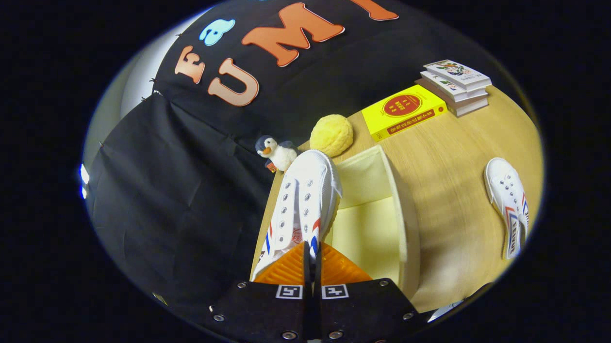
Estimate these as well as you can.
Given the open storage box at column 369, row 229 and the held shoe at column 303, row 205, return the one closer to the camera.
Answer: the held shoe
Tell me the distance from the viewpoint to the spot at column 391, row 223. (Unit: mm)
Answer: roughly 273mm
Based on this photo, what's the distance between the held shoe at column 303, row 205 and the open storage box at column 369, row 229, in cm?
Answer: roughly 22.3cm
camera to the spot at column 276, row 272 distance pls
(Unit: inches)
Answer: roughly 3.4in
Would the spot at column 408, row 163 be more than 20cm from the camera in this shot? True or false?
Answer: true
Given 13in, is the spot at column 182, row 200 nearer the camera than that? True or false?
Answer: false
